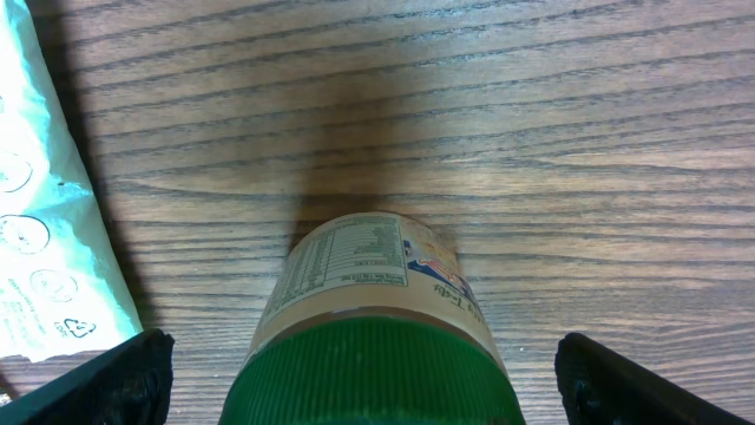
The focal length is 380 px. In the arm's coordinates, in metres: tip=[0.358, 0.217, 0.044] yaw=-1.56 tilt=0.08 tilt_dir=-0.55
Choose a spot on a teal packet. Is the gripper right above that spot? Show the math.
Teal packet: pixel (43, 224)
Where the gripper would land: (369, 257)
Offset right in the image ≈ -0.094 m
Offset up in the image ≈ 0.024 m
Image right, in the arm's axes = (cos(yaw), sin(yaw)) = (cos(-1.56), sin(-1.56)) = (0.011, -1.000)
Image up, in the arm's axes = (-sin(yaw), cos(yaw)) = (1.000, 0.011)
Move = offset right · image right + offset up · image up = -0.094 · (0.011, -1.000) + 0.024 · (1.000, 0.011) = (0.023, 0.094) m
New position = tip + move = (0.358, 0.217) + (0.023, 0.094) = (0.381, 0.311) m
Distance to move = √(0.023² + 0.094²) = 0.097 m
Lined up (within 0.02 m)? 0.097 ≥ 0.02, so no
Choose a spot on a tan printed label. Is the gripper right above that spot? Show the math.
Tan printed label: pixel (367, 278)
Where the gripper would land: (369, 257)
Offset right in the image ≈ -0.001 m
Offset up in the image ≈ 0.021 m, after correcting for the viewing angle (in raw pixels, the point is below the landing spot)
Image right, in the arm's axes = (cos(yaw), sin(yaw)) = (cos(-1.56), sin(-1.56)) = (0.011, -1.000)
Image up, in the arm's axes = (-sin(yaw), cos(yaw)) = (1.000, 0.011)
Move = offset right · image right + offset up · image up = -0.001 · (0.011, -1.000) + 0.021 · (1.000, 0.011) = (0.021, 0.001) m
New position = tip + move = (0.358, 0.217) + (0.021, 0.001) = (0.379, 0.218) m
Distance to move = √(0.021² + 0.001²) = 0.021 m
Lined up (within 0.02 m)? 0.021 ≥ 0.02, so no
